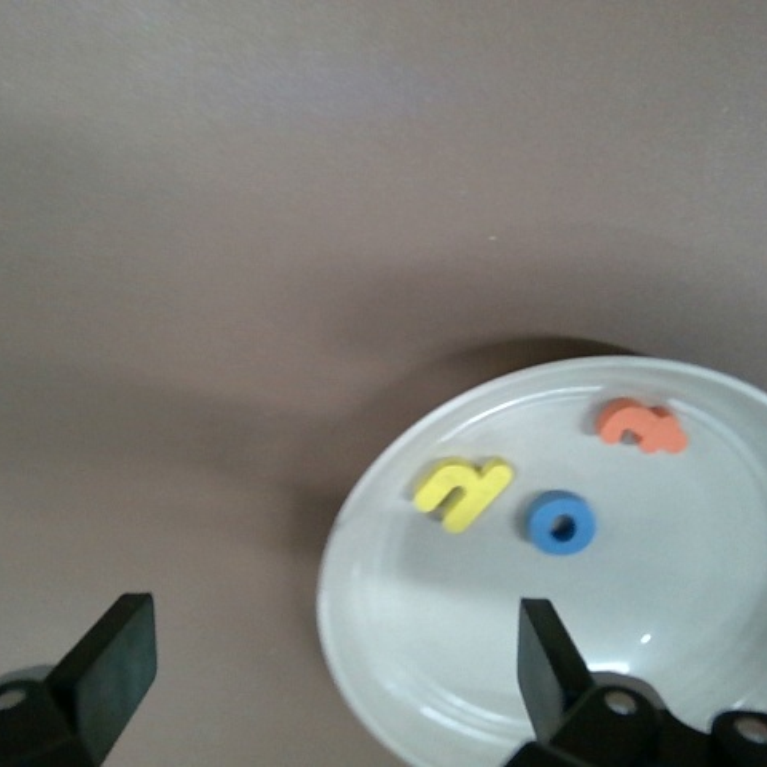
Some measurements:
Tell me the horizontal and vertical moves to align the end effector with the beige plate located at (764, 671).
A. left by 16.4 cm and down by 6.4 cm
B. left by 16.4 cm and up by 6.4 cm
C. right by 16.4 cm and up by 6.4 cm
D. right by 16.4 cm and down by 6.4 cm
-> D
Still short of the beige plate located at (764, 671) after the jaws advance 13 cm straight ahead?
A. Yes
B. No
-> B
